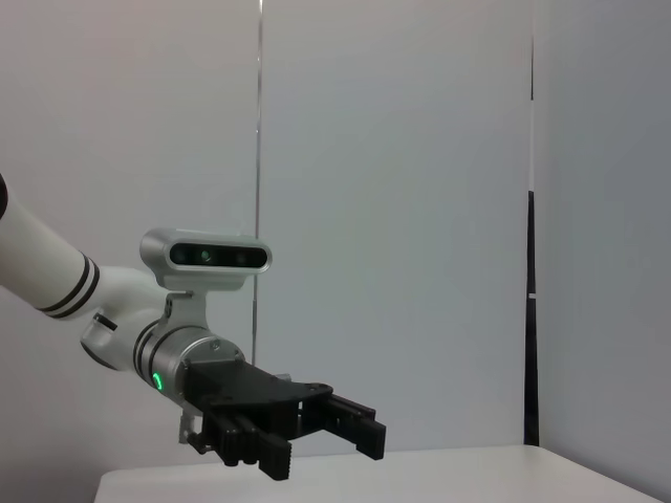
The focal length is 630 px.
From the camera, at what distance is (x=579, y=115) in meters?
0.857

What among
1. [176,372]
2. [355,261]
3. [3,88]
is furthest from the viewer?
[355,261]

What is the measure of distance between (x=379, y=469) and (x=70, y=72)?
620 mm

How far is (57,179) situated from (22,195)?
0.042 meters

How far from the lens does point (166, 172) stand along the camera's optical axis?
0.805 metres

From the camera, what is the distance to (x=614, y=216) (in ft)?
2.590

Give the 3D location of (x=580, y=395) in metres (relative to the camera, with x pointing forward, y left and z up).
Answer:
(0.860, -0.319, -0.192)

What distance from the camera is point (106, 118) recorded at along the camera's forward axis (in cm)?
78.5

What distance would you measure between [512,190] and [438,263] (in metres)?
0.160

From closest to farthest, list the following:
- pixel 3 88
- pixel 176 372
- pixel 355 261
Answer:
pixel 176 372 < pixel 3 88 < pixel 355 261

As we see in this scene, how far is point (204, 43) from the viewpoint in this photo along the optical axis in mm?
819

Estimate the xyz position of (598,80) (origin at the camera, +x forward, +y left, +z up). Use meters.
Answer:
(0.823, -0.328, 0.222)

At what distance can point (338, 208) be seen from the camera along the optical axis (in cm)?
87.3

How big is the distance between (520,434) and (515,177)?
382 mm

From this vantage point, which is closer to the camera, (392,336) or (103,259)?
(103,259)

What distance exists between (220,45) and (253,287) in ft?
1.039

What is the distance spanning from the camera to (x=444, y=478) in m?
0.780

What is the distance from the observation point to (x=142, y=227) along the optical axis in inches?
31.38

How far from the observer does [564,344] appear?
89.0 centimetres

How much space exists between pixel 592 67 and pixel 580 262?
0.255 metres

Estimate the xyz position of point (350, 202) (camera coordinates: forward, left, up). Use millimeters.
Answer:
(878, -11, 70)

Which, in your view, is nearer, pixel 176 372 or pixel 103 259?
pixel 176 372

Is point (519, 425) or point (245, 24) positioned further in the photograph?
point (519, 425)
